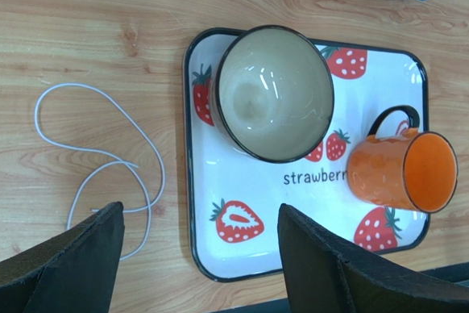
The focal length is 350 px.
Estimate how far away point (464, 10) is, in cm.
53.1
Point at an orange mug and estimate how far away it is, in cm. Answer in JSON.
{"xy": [400, 165], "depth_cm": 36.3}
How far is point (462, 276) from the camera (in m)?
0.53
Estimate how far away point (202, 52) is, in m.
0.36
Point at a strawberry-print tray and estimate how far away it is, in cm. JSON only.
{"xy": [241, 185], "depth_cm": 38.7}
